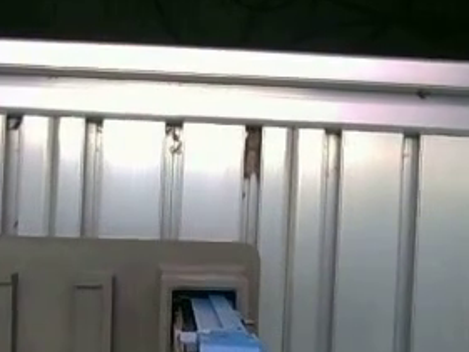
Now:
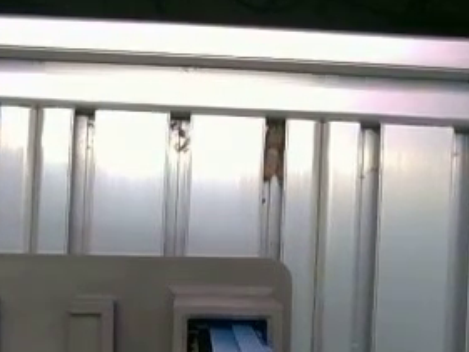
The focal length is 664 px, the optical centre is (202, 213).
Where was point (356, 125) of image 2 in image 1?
[321, 132]
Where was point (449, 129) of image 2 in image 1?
[400, 134]
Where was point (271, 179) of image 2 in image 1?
[250, 176]
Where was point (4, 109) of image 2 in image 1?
[27, 118]
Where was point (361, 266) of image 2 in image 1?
[325, 248]
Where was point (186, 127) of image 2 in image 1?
[179, 133]
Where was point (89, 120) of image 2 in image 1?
[98, 127]
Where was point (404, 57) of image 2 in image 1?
[362, 74]
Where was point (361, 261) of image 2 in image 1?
[325, 244]
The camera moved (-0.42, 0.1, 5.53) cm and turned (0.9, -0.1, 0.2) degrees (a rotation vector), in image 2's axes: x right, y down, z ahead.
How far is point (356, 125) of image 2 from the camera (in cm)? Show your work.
Match in image 1: (321, 132)
Lens distortion: small
With the camera's turn undone = (321, 132) rotated by (-0.9, 0.1, -0.2) degrees = (322, 142)
Disparity in x = 322 - 356 = -34 px
Pixels from centre = 322 - 202 = 120 px
Depth = (focal length · move right - pixels from centre · move ahead) / disparity = (664 · (-0.42) - 120 · 5.53) / (-34) = (-278.88 - 663.6) / (-34) = -942.48 / (-34) = 27.7 cm
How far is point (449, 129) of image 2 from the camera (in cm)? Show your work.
Match in image 1: (400, 134)
Lens distortion: small
With the camera's turn undone = (400, 134) rotated by (-0.9, 0.1, -0.2) degrees = (401, 144)
Disparity in x = 401 - 449 = -48 px
Pixels from centre = 401 - 202 = 199 px
Depth = (focal length · move right - pixels from centre · move ahead) / disparity = (664 · (-0.42) - 199 · 5.53) / (-48) = (-278.88 - 1100.47) / (-48) = -1379.35 / (-48) = 28.7 cm
